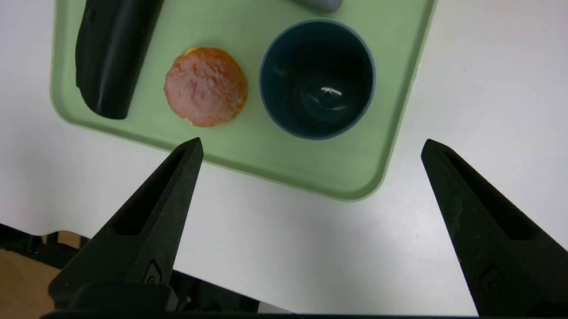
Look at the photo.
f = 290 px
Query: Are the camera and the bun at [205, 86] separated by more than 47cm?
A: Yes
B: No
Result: B
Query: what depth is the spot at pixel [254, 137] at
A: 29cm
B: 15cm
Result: A
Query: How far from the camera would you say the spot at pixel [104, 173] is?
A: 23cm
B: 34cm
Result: B
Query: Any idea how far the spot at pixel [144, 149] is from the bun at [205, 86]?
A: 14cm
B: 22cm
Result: A
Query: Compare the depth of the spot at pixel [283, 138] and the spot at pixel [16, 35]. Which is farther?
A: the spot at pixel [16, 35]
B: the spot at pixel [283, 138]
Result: A
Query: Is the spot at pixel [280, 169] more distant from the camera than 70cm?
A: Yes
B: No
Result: B
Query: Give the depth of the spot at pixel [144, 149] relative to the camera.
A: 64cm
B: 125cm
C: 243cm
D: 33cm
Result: D
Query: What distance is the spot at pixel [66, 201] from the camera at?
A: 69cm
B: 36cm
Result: B
